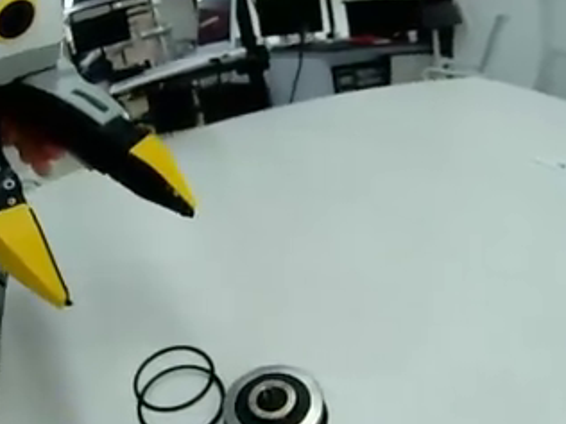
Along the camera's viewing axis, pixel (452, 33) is 1.92 meters out.
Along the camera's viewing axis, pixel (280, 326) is 0.20 meters out.
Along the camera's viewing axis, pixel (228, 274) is 0.25 meters out.
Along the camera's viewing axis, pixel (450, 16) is 1.84 meters out.
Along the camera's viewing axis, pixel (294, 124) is 0.55 meters out.
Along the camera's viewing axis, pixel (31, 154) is 0.19 meters out.
